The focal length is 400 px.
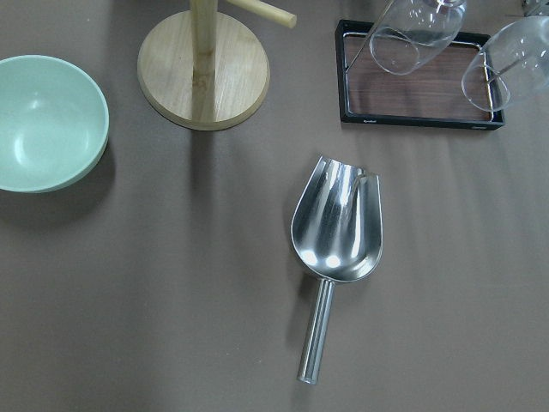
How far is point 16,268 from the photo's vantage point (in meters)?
0.378

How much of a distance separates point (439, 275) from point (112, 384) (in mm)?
357

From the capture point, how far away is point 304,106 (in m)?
0.473

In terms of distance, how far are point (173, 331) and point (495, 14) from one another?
0.595m

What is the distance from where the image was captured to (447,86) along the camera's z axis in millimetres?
511

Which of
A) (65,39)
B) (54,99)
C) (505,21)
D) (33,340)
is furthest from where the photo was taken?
(505,21)

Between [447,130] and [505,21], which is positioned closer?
[447,130]

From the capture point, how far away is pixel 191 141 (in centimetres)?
43.9

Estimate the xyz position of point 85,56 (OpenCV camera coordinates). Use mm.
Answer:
(-212, -166, 442)

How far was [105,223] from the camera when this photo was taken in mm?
402

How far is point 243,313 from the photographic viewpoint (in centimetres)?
40.3

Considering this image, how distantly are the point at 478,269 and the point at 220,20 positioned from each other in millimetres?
418

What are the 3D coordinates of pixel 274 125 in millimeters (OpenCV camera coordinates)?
(-2, -92, 460)

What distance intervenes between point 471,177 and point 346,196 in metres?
0.172

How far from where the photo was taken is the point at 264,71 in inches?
18.26

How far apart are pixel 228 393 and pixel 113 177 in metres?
0.247

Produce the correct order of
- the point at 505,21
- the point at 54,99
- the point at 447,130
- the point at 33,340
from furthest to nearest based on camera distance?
the point at 505,21, the point at 447,130, the point at 54,99, the point at 33,340

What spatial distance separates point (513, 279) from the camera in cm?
46.4

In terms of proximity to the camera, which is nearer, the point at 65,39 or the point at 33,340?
the point at 33,340

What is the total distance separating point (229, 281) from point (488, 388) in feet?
0.994

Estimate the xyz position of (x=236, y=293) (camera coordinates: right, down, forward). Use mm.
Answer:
(-40, 91, 407)

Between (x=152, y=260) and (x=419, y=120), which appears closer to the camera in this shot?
(x=152, y=260)

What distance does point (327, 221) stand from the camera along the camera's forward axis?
16.52 inches
